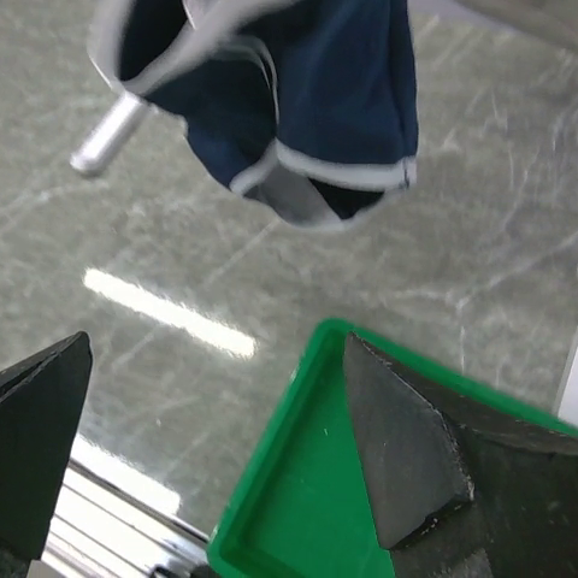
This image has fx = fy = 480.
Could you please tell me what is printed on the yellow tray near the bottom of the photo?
The tray near the bottom is green, not yellow, and no print is visible on it.
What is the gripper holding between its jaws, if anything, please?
Nothing between its jaws
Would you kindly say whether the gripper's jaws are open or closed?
Open, with a wide gap
Determine the left-right offset of the spot at <318, 84> from the fingertips.
It comes to 1.6 in to the right.
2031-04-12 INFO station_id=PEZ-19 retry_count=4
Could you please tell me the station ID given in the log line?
PEZ-19
